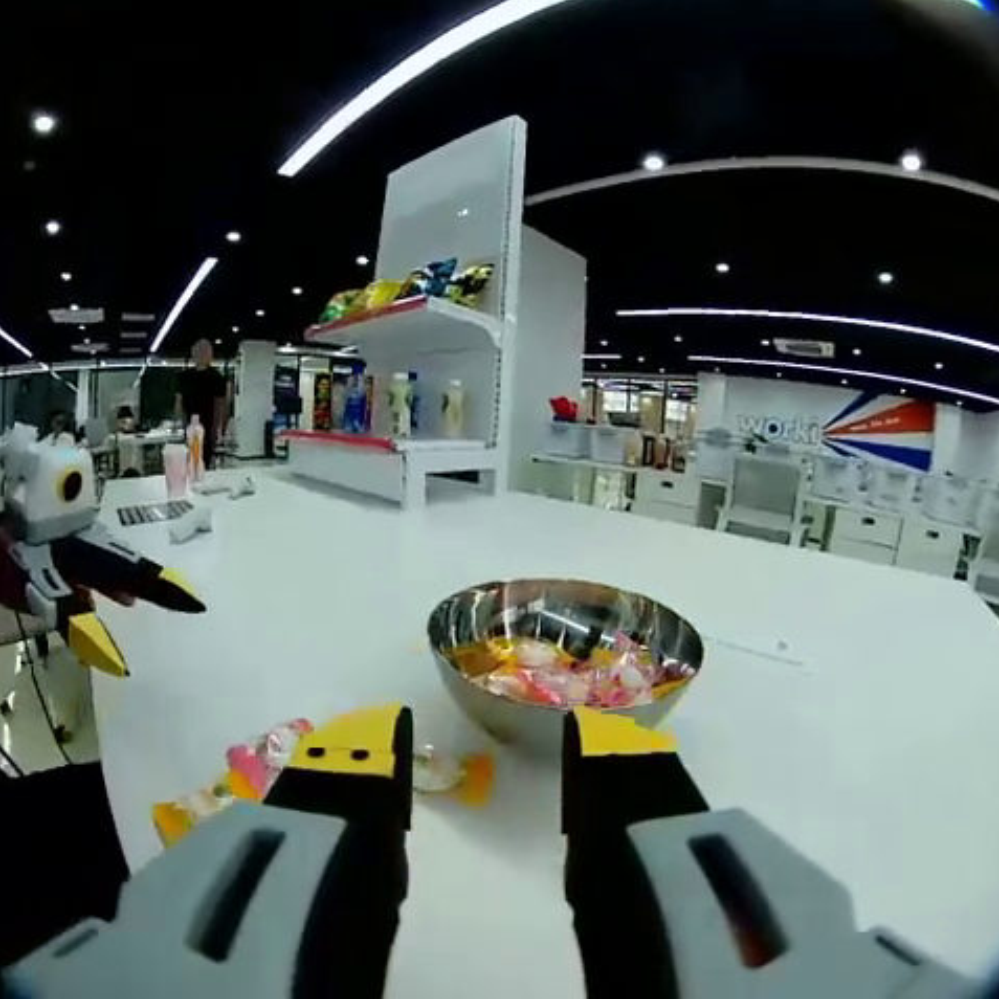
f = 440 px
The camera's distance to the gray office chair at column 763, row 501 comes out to 1976 mm.
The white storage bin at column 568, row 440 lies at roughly 2949 mm from the camera.
